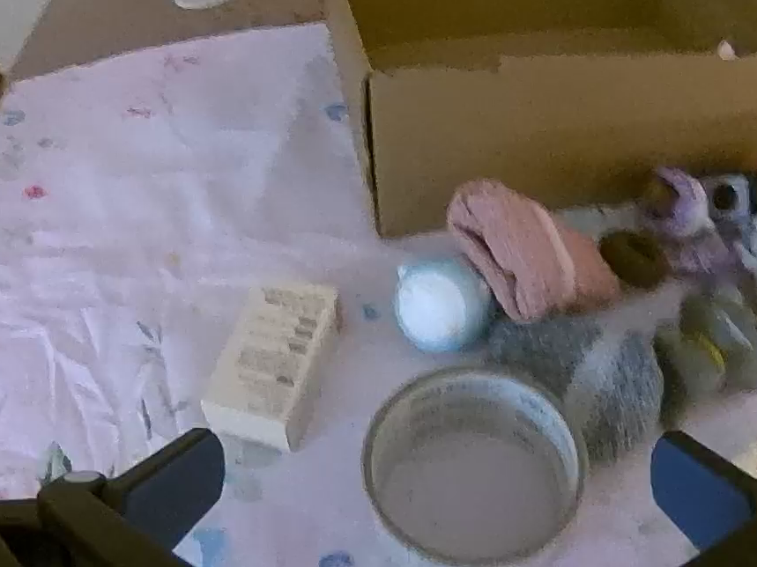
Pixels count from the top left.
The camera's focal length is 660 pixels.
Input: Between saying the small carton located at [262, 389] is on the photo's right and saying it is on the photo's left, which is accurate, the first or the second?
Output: the second
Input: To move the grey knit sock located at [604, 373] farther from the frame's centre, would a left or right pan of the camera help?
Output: left
